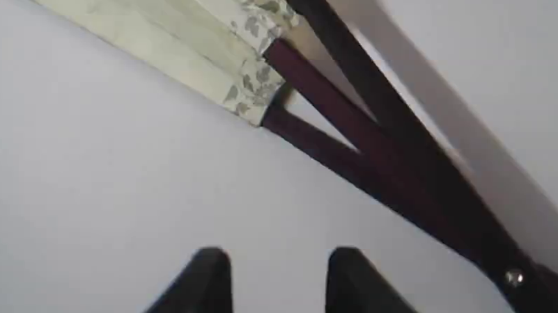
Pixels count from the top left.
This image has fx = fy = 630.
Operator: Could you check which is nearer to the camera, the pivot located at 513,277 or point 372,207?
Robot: The pivot located at 513,277 is closest.
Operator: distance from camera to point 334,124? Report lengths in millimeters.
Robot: Point 334,124 sits about 209 mm away.
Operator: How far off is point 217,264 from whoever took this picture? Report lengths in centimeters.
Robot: 10.6 cm.
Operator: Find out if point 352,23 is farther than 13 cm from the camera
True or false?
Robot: True
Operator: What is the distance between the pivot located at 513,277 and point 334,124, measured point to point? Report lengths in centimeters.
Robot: approx 7.3 cm
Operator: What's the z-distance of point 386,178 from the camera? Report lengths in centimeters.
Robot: 21.6 cm.
